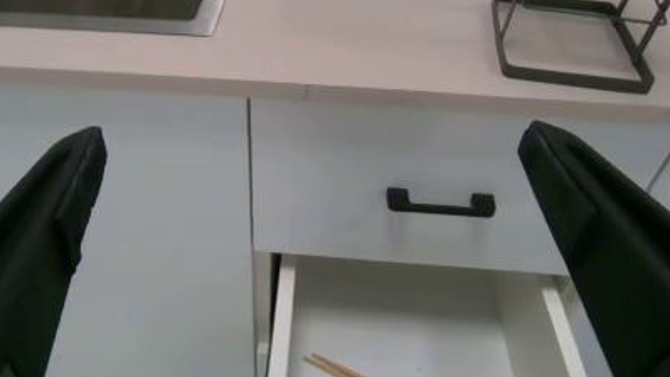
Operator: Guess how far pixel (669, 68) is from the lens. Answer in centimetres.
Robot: It's roughly 50.7 cm from the lens.
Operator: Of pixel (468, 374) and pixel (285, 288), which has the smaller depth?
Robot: Pixel (285, 288), by the look of it.
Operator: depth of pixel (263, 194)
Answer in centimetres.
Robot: I'd estimate 54.6 cm.
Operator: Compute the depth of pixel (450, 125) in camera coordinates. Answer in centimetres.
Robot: Close to 49.0 cm.
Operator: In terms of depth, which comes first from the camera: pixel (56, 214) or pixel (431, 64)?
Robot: Pixel (56, 214) is closer.
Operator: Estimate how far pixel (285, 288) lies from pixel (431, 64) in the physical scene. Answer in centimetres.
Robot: That's roughly 29.7 cm.
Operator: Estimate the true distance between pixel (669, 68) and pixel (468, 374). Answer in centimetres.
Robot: About 42.1 cm.
